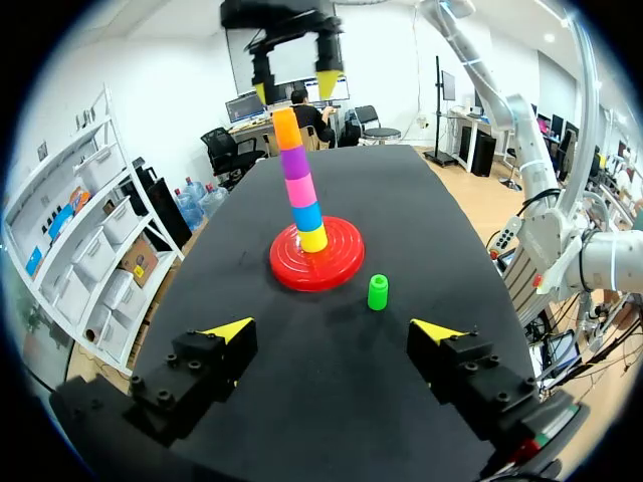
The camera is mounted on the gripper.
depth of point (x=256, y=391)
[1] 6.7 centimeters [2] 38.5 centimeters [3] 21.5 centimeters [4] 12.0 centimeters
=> 3
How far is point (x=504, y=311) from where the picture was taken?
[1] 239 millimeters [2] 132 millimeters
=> 1
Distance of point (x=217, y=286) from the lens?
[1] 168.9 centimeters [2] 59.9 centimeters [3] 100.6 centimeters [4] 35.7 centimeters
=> 4
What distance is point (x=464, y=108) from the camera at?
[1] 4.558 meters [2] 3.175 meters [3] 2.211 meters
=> 3
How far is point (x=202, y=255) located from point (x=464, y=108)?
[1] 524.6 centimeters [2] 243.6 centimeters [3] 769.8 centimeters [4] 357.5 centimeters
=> 4
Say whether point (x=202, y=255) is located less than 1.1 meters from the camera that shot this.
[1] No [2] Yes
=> 2
